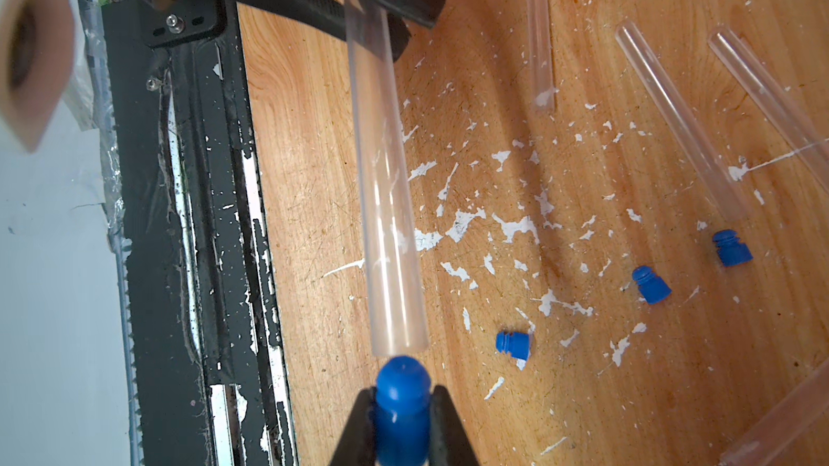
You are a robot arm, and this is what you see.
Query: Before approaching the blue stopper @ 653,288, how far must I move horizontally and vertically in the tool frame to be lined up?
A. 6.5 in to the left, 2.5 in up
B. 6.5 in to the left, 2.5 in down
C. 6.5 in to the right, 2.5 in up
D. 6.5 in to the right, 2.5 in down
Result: D
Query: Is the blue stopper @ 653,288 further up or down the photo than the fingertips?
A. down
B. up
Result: B
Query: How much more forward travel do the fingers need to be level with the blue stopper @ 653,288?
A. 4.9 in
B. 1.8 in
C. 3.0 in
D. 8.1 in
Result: A
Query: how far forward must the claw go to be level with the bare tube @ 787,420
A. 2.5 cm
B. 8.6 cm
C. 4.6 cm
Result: B
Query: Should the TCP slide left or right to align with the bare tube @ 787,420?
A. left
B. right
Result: B
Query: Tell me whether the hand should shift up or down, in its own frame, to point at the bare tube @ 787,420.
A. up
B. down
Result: B
